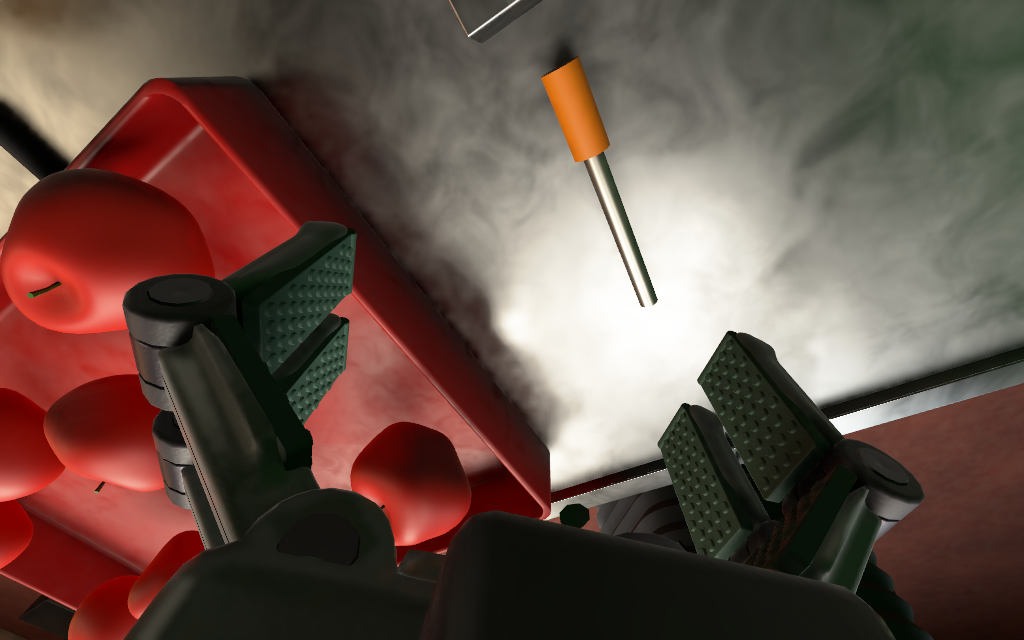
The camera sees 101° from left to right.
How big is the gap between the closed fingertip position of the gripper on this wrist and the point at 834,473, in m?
0.082

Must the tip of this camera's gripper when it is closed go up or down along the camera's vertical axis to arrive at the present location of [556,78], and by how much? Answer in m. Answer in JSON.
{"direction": "up", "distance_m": 0.166}

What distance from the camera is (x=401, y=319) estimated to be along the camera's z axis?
0.337 metres

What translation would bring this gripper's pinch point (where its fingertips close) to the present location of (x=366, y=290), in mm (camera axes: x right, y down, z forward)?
(-113, -31, 178)

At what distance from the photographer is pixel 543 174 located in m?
0.332

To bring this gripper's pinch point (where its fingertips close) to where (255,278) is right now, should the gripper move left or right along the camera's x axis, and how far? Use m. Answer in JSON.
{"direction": "left", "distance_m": 0.057}

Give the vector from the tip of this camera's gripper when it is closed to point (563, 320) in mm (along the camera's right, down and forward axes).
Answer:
(44, -9, 263)

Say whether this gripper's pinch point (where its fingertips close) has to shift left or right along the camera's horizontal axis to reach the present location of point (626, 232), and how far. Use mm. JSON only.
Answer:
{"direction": "right", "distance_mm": 86}

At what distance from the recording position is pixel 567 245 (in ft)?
1.182

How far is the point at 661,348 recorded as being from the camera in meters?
0.407

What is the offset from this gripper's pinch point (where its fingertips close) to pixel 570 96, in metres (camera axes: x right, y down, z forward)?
(0.034, -0.157, 0.142)

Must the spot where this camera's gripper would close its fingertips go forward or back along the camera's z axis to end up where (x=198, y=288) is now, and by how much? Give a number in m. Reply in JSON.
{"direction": "back", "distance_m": 0.060}

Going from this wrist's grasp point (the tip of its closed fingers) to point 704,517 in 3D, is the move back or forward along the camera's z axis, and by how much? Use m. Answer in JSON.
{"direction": "back", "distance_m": 0.018}

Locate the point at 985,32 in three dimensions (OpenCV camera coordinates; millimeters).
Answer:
(303, -184, 269)

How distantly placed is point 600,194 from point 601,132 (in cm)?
4.4

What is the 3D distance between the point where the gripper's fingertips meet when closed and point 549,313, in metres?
0.262

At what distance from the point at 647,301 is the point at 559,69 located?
19.3cm

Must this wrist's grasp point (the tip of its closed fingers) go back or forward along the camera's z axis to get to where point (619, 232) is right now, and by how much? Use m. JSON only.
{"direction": "forward", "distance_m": 0.197}

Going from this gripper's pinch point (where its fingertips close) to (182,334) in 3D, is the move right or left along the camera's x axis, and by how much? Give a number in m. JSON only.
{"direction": "left", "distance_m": 0.060}
